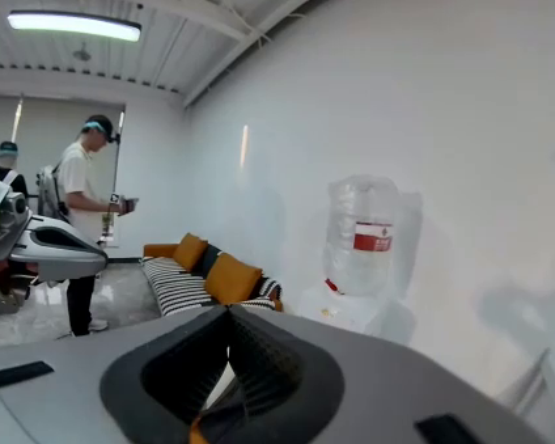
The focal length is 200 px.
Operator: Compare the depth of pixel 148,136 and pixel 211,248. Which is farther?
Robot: pixel 148,136
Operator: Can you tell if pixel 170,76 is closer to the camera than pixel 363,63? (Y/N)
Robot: N
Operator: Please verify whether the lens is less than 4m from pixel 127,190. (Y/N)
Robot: Y
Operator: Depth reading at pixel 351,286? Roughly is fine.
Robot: 0.7m
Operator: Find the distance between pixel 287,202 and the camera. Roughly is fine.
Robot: 1.3m
